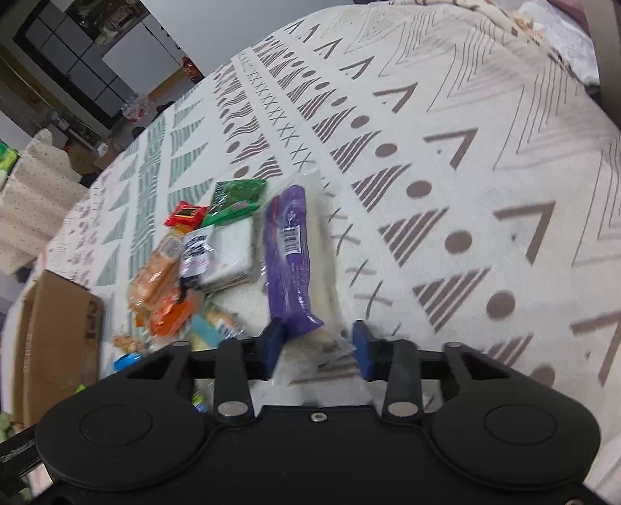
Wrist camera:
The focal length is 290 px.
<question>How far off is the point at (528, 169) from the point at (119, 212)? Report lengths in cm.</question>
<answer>~53.7 cm</answer>
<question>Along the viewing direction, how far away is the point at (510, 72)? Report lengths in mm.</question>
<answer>~166 mm</answer>
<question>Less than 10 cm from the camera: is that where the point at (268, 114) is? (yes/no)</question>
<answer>no</answer>
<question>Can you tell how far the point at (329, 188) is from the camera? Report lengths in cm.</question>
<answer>~22.1 cm</answer>
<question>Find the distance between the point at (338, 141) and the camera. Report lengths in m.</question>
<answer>~0.239 m</answer>
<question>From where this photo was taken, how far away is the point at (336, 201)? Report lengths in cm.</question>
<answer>~21.2 cm</answer>
